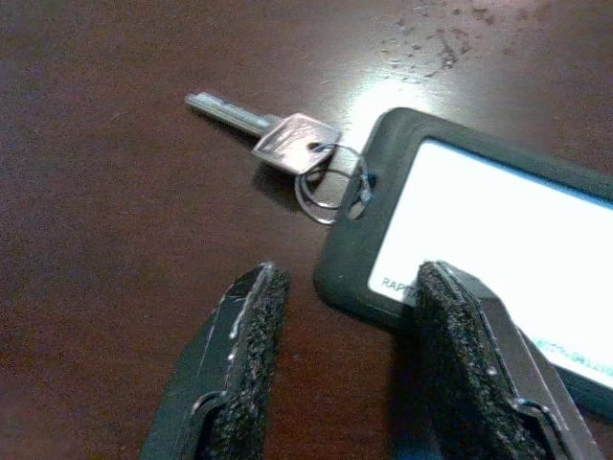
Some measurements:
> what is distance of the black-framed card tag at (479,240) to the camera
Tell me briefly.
That's 11 cm.
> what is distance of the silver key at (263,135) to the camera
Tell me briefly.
That's 12 cm.
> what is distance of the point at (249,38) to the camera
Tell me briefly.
That's 14 cm.
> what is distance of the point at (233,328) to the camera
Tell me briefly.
That's 8 cm.
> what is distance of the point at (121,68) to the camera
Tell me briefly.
That's 14 cm.
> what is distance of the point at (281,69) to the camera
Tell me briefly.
That's 14 cm.
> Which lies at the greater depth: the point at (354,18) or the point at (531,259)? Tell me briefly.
I'd go with the point at (354,18).
